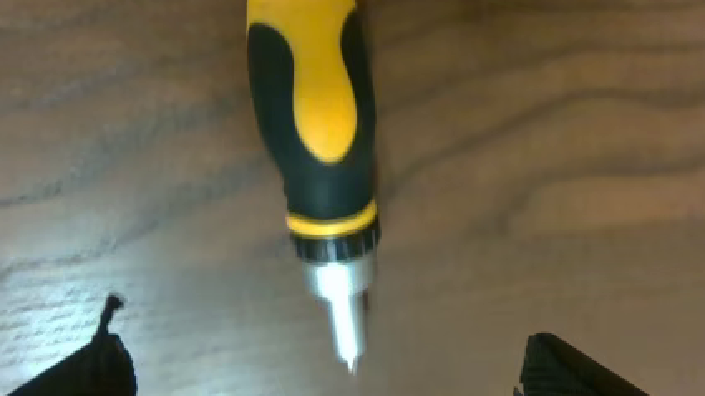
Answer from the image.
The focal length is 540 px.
How far do you reckon the spot at x=115, y=371 is from the spot at x=302, y=224?
Options: 5.9 centimetres | 3.4 centimetres | 2.0 centimetres
Answer:
5.9 centimetres
How far from the camera would you say the spot at x=37, y=156 is?
Options: 1.5 centimetres | 14.0 centimetres | 3.2 centimetres | 6.7 centimetres
Answer:
14.0 centimetres
Give the depth of the spot at x=379, y=260 relative to the camera.
Options: 98.4 centimetres | 54.4 centimetres | 16.7 centimetres | 30.1 centimetres
Answer:
16.7 centimetres
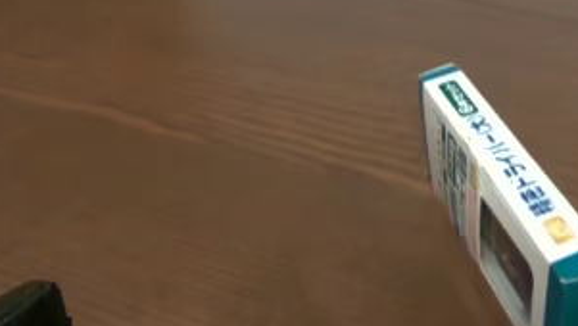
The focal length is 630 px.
How far do you reckon the spot at x=219, y=73 is from the spot at x=292, y=317?
Options: 21.6 centimetres | 85.4 centimetres | 42.9 centimetres | 10.9 centimetres
Answer:
21.6 centimetres
How far from the camera would you say the spot at x=68, y=296 is?
Options: 70.1 centimetres | 32.8 centimetres | 320.2 centimetres | 149.8 centimetres
Answer:
32.8 centimetres
Give the depth of the spot at x=81, y=183 relative to the camera.
Options: 21.3 centimetres | 39.1 centimetres | 11.6 centimetres
Answer:
39.1 centimetres
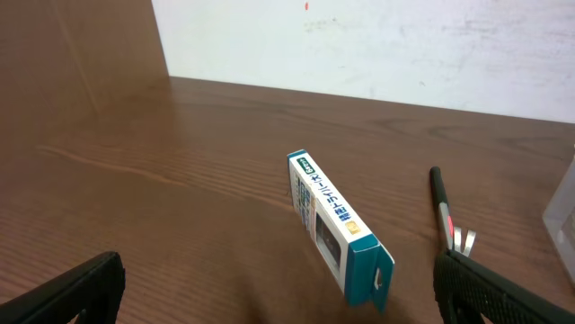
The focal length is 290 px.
How far do you reckon the spot at x=372, y=82 is from the spot at x=395, y=38?
Options: 3.1 centimetres | 9.1 centimetres | 5.3 centimetres
Answer:
9.1 centimetres
How far from the camera would you say the spot at x=372, y=82 is?
Options: 263.2 centimetres | 27.3 centimetres | 123.7 centimetres | 58.2 centimetres
Answer:
58.2 centimetres
Give the depth of the spot at x=432, y=237 relative to the camera.
Options: 208.7 centimetres | 110.4 centimetres | 30.9 centimetres | 58.4 centimetres
Answer:
30.9 centimetres
